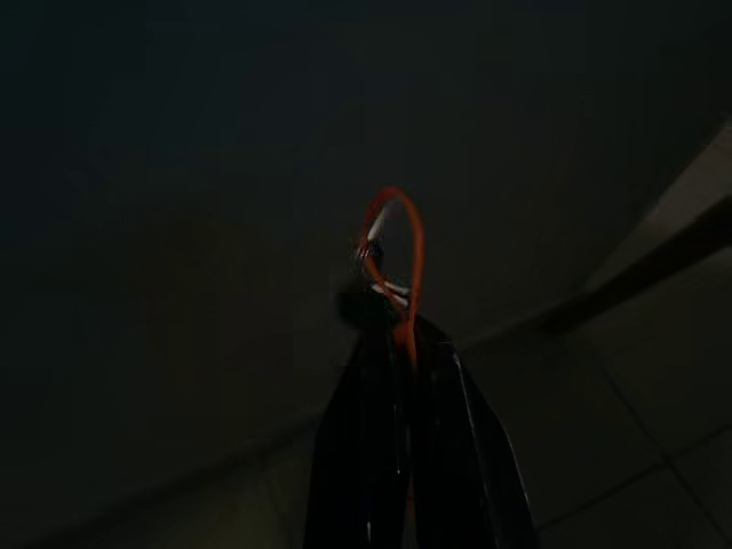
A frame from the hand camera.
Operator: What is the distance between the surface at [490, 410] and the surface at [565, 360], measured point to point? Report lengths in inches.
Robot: 30.7
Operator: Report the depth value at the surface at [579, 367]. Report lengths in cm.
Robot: 77.4
